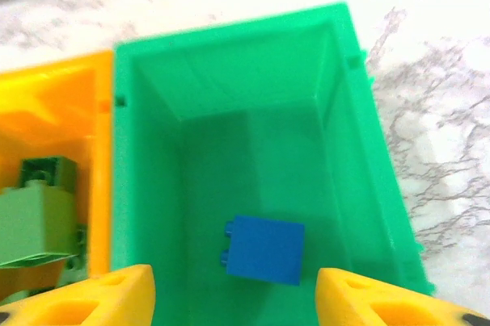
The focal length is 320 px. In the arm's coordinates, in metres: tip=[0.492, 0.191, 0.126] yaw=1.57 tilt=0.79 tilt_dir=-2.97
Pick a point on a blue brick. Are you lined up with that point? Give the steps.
Blue brick: pixel (264, 251)
Spot straight below the gripper: (260, 279)
Gap right in the image: about 0.002 m
Gap up in the image: about 0.014 m
Image right, in the arm's axes = (cos(yaw), sin(yaw)) = (cos(1.57), sin(1.57)) = (0.001, 1.000)
Image up, in the arm's axes = (-sin(yaw), cos(yaw)) = (-1.000, 0.001)
Move = gap right * image right + gap up * image up = 0.002 * (0.001, 1.000) + 0.014 * (-1.000, 0.001) = (-0.014, 0.002) m
Target = tip + move = (0.492, 0.191) + (-0.014, 0.002) = (0.478, 0.193) m
Distance to move = sqrt((-0.014)^2 + 0.002^2) = 0.014 m
Lined up (within 0.02 m)? 0.014 < 0.02, so yes
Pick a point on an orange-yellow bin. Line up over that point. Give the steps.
Orange-yellow bin: pixel (45, 110)
Spot straight below the gripper: (260, 279)
Gap right in the image: about -0.132 m
Gap up in the image: about 0.100 m
Image right, in the arm's axes = (cos(yaw), sin(yaw)) = (cos(1.57), sin(1.57)) = (0.001, 1.000)
Image up, in the arm's axes = (-sin(yaw), cos(yaw)) = (-1.000, 0.001)
Move = gap right * image right + gap up * image up = -0.132 * (0.001, 1.000) + 0.100 * (-1.000, 0.001) = (-0.100, -0.132) m
Target = tip + move = (0.492, 0.191) + (-0.100, -0.132) = (0.392, 0.059) m
Distance to move = sqrt((-0.100)^2 + (-0.132)^2) = 0.166 m
Already lined up (within 0.02 m)? 0.166 >= 0.02, so no
